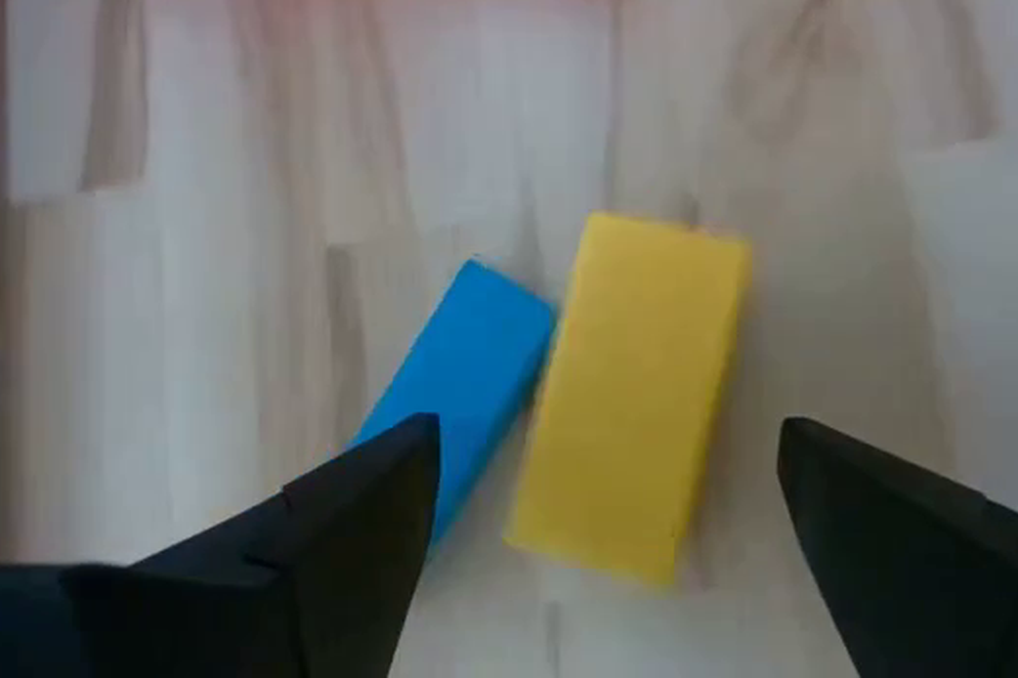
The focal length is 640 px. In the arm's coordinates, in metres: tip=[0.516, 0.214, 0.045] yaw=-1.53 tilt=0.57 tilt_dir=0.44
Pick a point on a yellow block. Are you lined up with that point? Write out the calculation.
Yellow block: pixel (630, 397)
Where the gripper would land: (613, 442)
Gap right in the image: about 0.003 m
Gap up in the image: about 0.008 m
Image right, in the arm's axes = (cos(yaw), sin(yaw)) = (cos(-1.53), sin(-1.53)) = (0.041, -0.999)
Image up, in the arm's axes = (-sin(yaw), cos(yaw)) = (0.999, 0.041)
Move = gap right * image right + gap up * image up = 0.003 * (0.041, -0.999) + 0.008 * (0.999, 0.041) = (0.008, -0.003) m
Goal = tip + move = (0.516, 0.214) + (0.008, -0.003) = (0.524, 0.211) m
Length of the move = sqrt(0.008^2 + (-0.003)^2) = 0.009 m
Lined up (within 0.02 m)? 0.009 < 0.02, so yes
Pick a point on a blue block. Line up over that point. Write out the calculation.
Blue block: pixel (456, 383)
Where the gripper would land: (613, 442)
Gap right in the image: about -0.034 m
Gap up in the image: about 0.012 m
Image right, in the arm's axes = (cos(yaw), sin(yaw)) = (cos(-1.53), sin(-1.53)) = (0.041, -0.999)
Image up, in the arm's axes = (-sin(yaw), cos(yaw)) = (0.999, 0.041)
Move = gap right * image right + gap up * image up = -0.034 * (0.041, -0.999) + 0.012 * (0.999, 0.041) = (0.011, 0.034) m
Goal = tip + move = (0.516, 0.214) + (0.011, 0.034) = (0.527, 0.248) m
Length of the move = sqrt(0.011^2 + 0.034^2) = 0.036 m
Lined up before moving (within 0.02 m)? 0.036 >= 0.02, so no
